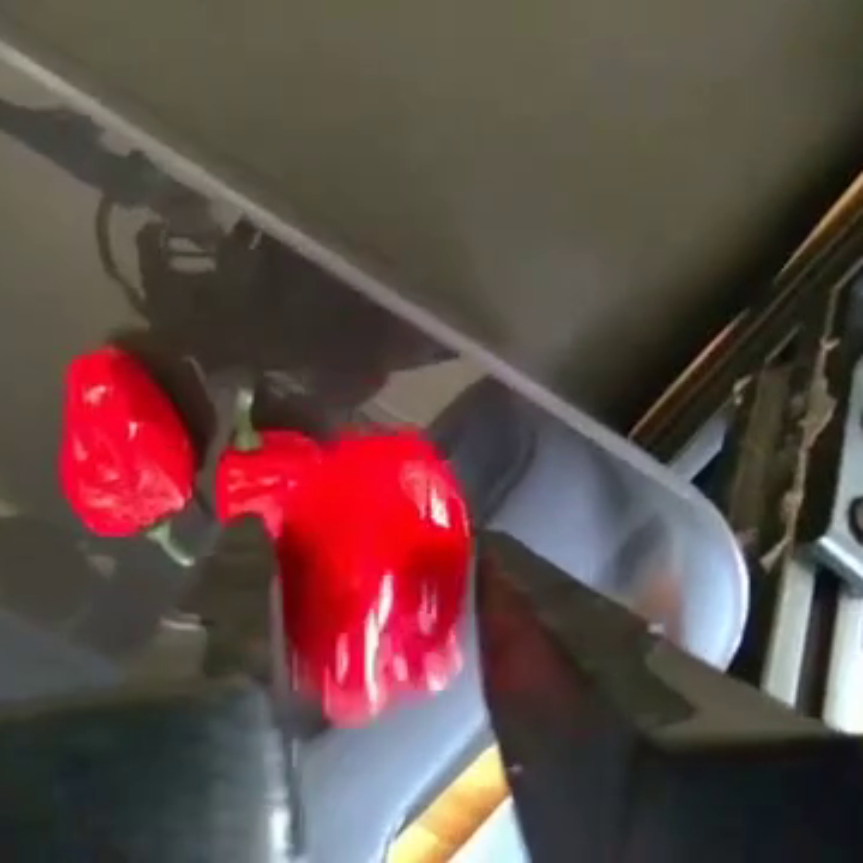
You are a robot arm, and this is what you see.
The width of the small red toy pepper at (128, 454) is 3.3cm.
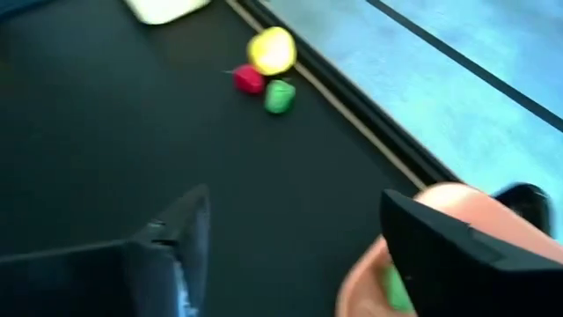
The width of the yellow lemon is 6.0cm.
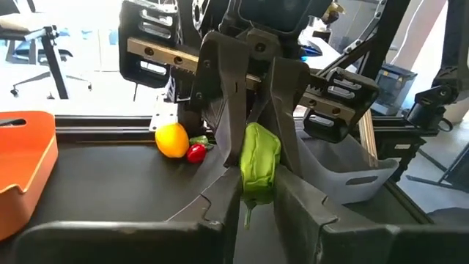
The width of the lemon is 5.8cm.
